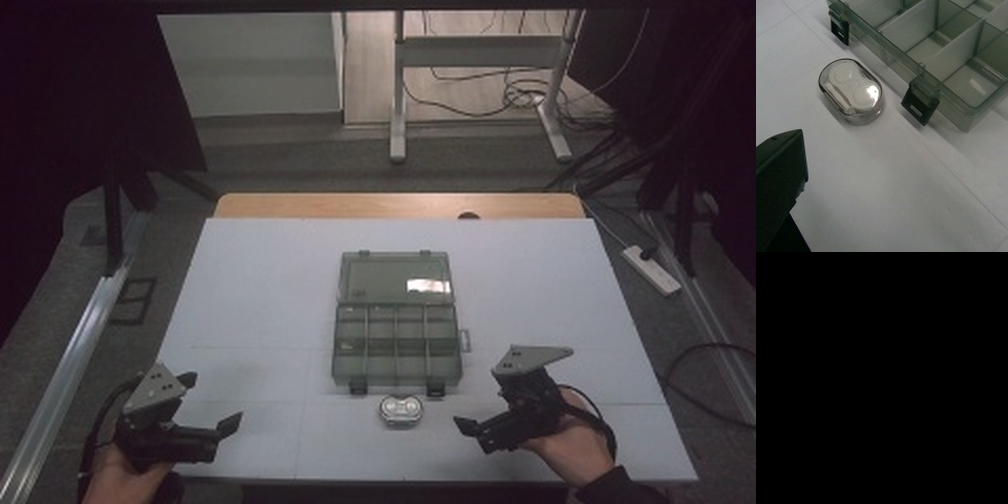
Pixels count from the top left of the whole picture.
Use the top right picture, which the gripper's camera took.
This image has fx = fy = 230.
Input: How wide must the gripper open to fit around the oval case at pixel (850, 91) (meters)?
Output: Around 0.039 m.
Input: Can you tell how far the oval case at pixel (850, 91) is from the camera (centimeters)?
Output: Around 18.6 cm.
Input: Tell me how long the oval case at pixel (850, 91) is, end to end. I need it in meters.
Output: Around 0.066 m.
